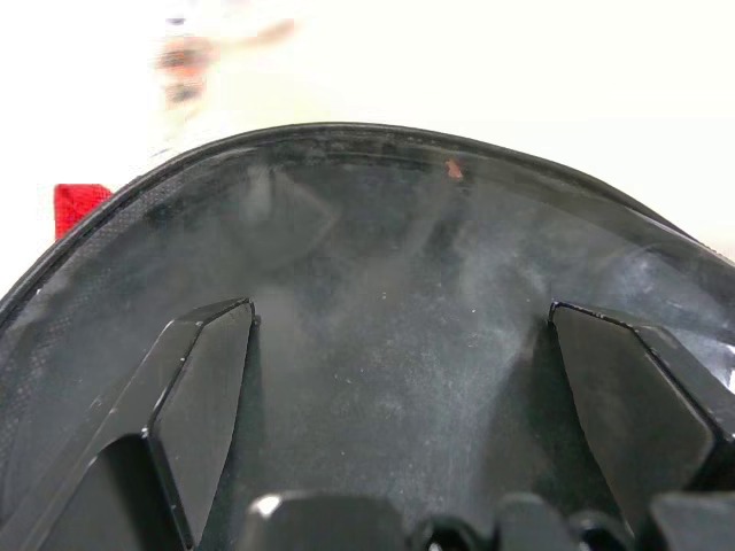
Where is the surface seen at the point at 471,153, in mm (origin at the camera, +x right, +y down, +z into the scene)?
(29, -35, 129)

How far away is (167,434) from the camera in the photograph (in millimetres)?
60

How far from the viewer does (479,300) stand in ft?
0.366

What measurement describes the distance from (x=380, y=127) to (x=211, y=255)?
0.194ft

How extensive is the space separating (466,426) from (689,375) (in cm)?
4.3

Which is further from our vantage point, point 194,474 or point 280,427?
point 280,427

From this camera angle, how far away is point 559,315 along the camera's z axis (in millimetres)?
102

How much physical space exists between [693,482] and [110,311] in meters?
0.114

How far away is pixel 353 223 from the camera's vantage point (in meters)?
0.122

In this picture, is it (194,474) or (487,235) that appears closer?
(194,474)

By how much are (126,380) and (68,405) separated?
40 mm

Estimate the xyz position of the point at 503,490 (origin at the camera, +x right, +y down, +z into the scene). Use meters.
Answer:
(0.027, 0.043, 0.090)

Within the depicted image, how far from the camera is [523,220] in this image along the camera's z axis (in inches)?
4.82

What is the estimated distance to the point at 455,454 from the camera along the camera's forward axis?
9.3cm

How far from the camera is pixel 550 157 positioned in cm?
15.8

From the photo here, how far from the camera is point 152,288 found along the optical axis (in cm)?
10.9

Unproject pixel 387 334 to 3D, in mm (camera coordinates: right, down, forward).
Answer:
(5, 13, 107)

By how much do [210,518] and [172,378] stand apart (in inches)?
1.46

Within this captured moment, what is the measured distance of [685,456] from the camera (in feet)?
0.205

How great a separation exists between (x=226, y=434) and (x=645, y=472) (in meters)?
0.070
